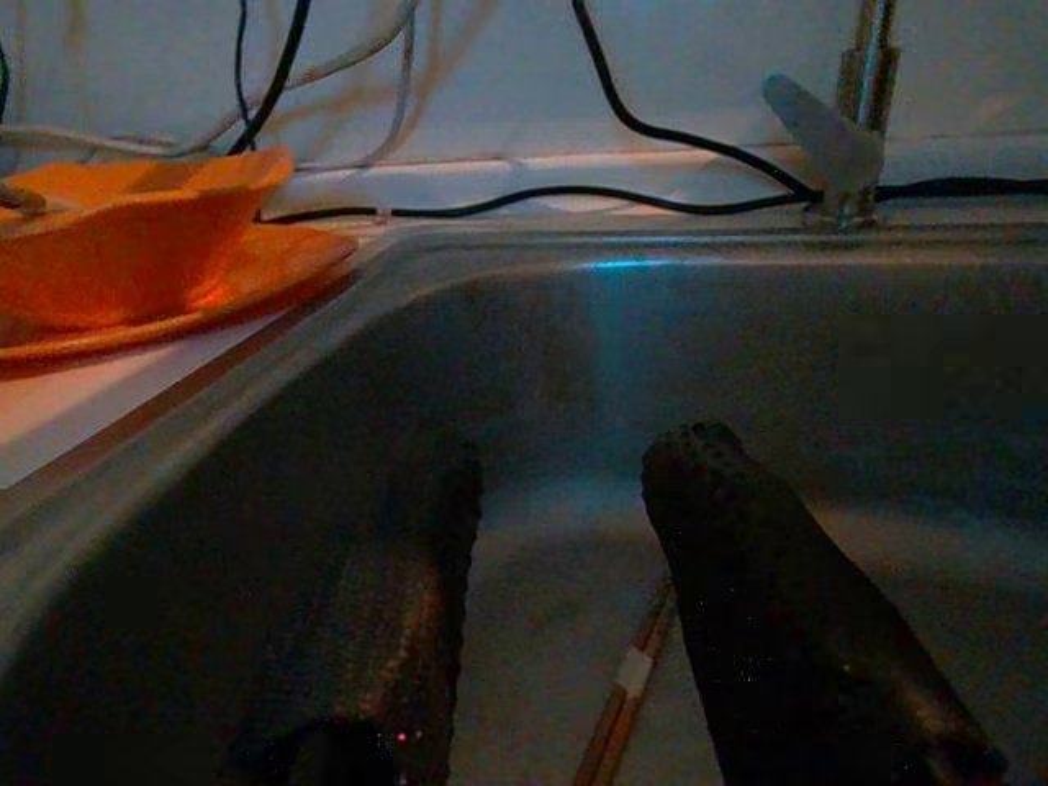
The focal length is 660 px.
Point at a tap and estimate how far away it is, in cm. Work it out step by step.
Position in the image: (842, 138)
Edge pixels: (765, 99), (889, 117)
Apparent span = √((889 - 765)² + (117 - 99)²) = 125 px
Real span ≈ 6.4 cm
Distance from the camera = focal length × real span / apparent span = 660 × 6.4 / 125 = 33.8 cm
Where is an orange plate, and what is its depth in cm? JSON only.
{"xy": [274, 261], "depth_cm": 35.8}
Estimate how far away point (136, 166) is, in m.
0.383
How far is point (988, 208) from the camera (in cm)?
34.3
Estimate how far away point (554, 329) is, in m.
0.353
